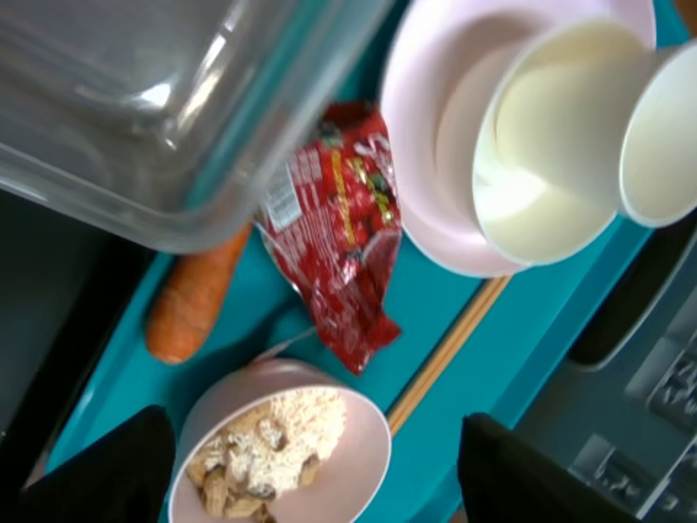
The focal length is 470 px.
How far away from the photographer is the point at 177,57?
186mm

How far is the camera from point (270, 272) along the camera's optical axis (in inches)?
9.50

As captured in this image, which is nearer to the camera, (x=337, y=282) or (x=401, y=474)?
(x=337, y=282)

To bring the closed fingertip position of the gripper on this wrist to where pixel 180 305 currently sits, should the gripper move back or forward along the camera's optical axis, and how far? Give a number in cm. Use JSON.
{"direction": "forward", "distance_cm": 10.5}

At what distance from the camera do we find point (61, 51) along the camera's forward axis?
168mm

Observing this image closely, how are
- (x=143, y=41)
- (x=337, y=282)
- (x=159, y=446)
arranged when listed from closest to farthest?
(x=159, y=446) → (x=143, y=41) → (x=337, y=282)

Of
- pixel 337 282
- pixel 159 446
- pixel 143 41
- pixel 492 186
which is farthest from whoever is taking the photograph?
pixel 492 186

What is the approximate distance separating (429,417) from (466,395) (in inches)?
1.32

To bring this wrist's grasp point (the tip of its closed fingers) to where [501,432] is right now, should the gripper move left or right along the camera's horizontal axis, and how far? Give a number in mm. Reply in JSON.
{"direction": "right", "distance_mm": 33}

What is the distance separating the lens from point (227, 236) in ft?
0.389

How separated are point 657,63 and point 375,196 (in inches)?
4.74

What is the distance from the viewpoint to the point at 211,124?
0.197 m

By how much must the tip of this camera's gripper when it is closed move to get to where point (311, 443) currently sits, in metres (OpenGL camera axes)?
(-0.015, -0.072, -0.179)

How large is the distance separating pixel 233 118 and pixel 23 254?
10.5 centimetres

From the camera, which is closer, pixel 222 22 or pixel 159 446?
pixel 159 446

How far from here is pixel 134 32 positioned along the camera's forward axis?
0.177 metres

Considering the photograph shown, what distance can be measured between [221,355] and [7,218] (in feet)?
0.384

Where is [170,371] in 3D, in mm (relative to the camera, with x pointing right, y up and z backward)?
(-92, -56, -236)

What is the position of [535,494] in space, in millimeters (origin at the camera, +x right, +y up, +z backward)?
(26, -32, -67)

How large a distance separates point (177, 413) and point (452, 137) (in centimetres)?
20.1

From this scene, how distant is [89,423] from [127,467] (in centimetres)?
18.2

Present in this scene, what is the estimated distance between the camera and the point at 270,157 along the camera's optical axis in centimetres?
11.7

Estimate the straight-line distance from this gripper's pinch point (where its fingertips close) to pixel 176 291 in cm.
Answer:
12.7

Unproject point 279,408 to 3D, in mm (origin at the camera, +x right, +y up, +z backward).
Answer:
(-38, -80, -254)

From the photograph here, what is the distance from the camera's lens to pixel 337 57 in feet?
0.384

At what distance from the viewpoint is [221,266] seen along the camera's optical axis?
20.5 centimetres
